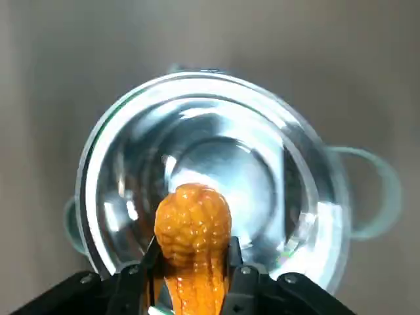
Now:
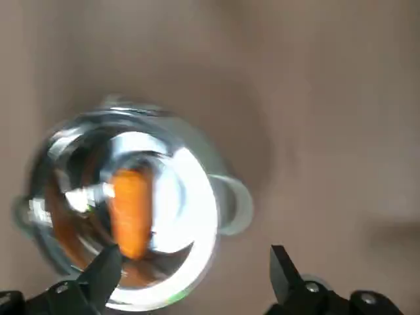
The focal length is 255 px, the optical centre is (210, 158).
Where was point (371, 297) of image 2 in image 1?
on the gripper
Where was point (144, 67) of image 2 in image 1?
[198, 41]
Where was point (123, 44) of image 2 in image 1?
[171, 18]
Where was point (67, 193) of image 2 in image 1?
[118, 196]
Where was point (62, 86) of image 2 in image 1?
[108, 79]
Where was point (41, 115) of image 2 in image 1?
[87, 113]
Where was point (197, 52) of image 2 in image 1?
[262, 11]
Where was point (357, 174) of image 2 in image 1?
out of view
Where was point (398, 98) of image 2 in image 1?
out of view
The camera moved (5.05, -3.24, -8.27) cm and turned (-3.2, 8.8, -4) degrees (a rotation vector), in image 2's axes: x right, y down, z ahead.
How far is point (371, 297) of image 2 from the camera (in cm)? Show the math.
In image 1: it moves with the camera, so can't triangulate
Depth by eye ≈ 8.8 cm
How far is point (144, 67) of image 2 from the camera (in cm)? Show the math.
In image 1: (198, 41)
Lens distortion: small
Corrected for the turn = (198, 41) rotated by (3.2, -8.8, 4) degrees = (166, 19)
Parallax in y = 19 - 67 = -48 px
Pixels from centre = 19 - 158 = -139 px
Depth = (focal length × move down - pixels from centre × move ahead) / parallax = (255 × (-3.24) - (-139) × (-8.27)) / (-48) = (-826.2 - 1149.53) / (-48) = -1975.73 / (-48) = 41.2 cm
